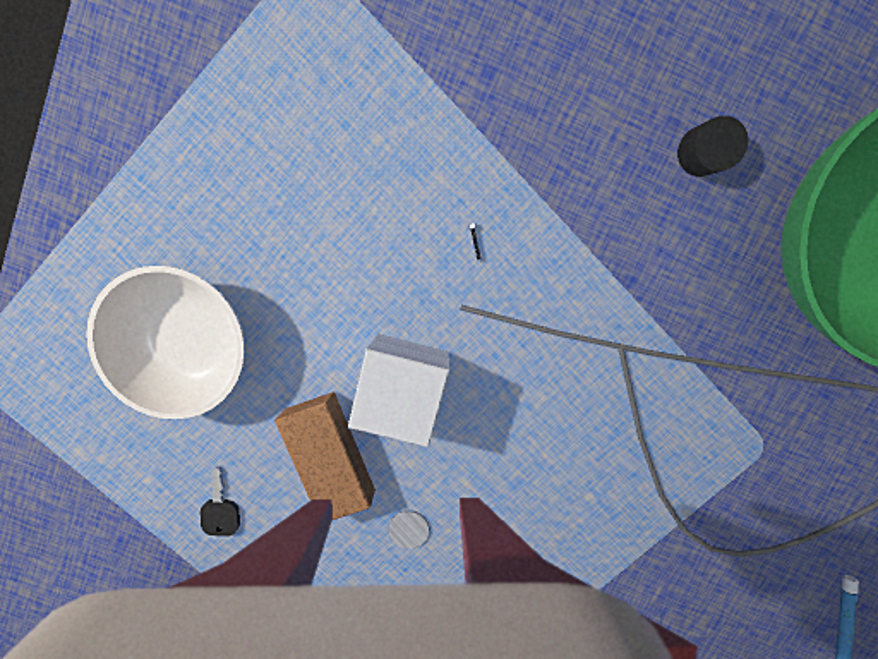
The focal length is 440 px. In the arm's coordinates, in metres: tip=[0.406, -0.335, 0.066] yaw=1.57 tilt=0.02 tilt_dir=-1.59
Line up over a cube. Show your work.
Cube: pixel (400, 390)
Spot straight below the gripper: (417, 384)
Error right in the picture ≈ -0.008 m
Error up in the picture ≈ -0.003 m
Picture right, in the arm's axes = (cos(yaw), sin(yaw)) = (cos(1.57), sin(1.57)) = (0.001, 1.000)
Picture up, in the arm's axes = (-sin(yaw), cos(yaw)) = (-1.000, 0.001)
Move = error right · picture right + error up · picture up = -0.008 · (0.001, 1.000) + (-0.003) · (-1.000, 0.001) = (0.003, -0.008) m
New position = tip + move = (0.406, -0.335) + (0.003, -0.008) = (0.409, -0.343) m
Length of the move = √(0.003² + (-0.008)²) = 0.009 m
Lined up to begin with (within 0.02 m)? 0.009 < 0.02, so yes
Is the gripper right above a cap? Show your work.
Cap: pixel (712, 146)
Spot straight below the gripper: (417, 384)
Error right in the picture ≈ 0.147 m
Error up in the picture ≈ 0.114 m
Picture right, in the arm's axes = (cos(yaw), sin(yaw)) = (cos(1.57), sin(1.57)) = (0.001, 1.000)
Picture up, in the arm's axes = (-sin(yaw), cos(yaw)) = (-1.000, 0.001)
Move = error right · picture right + error up · picture up = 0.147 · (0.001, 1.000) + 0.114 · (-1.000, 0.001) = (-0.114, 0.147) m
New position = tip + move = (0.406, -0.335) + (-0.114, 0.147) = (0.292, -0.188) m
Length of the move = √((-0.114)² + 0.147²) = 0.186 m
Lined up (within 0.02 m)? 0.186 ≥ 0.02, so no
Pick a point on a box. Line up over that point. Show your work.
Box: pixel (326, 455)
Spot straight below the gripper: (417, 384)
Error right in the picture ≈ -0.052 m
Error up in the picture ≈ -0.047 m
Picture right, in the arm's axes = (cos(yaw), sin(yaw)) = (cos(1.57), sin(1.57)) = (0.001, 1.000)
Picture up, in the arm's axes = (-sin(yaw), cos(yaw)) = (-1.000, 0.001)
Move = error right · picture right + error up · picture up = -0.052 · (0.001, 1.000) + (-0.047) · (-1.000, 0.001) = (0.047, -0.052) m
New position = tip + move = (0.406, -0.335) + (0.047, -0.052) = (0.453, -0.387) m
Length of the move = √(0.047² + (-0.052)²) = 0.070 m
Lined up to begin with (within 0.02 m)? 0.070 ≥ 0.02, so no
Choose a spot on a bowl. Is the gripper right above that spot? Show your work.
Bowl: pixel (165, 342)
Spot straight below the gripper: (417, 384)
Error right in the picture ≈ -0.145 m
Error up in the picture ≈ 0.015 m
Picture right, in the arm's axes = (cos(yaw), sin(yaw)) = (cos(1.57), sin(1.57)) = (0.001, 1.000)
Picture up, in the arm's axes = (-sin(yaw), cos(yaw)) = (-1.000, 0.001)
Move = error right · picture right + error up · picture up = -0.145 · (0.001, 1.000) + 0.015 · (-1.000, 0.001) = (-0.015, -0.145) m
New position = tip + move = (0.406, -0.335) + (-0.015, -0.145) = (0.391, -0.480) m
Length of the move = √((-0.015)² + (-0.145)²) = 0.146 m
Lined up (within 0.02 m)? 0.146 ≥ 0.02, so no
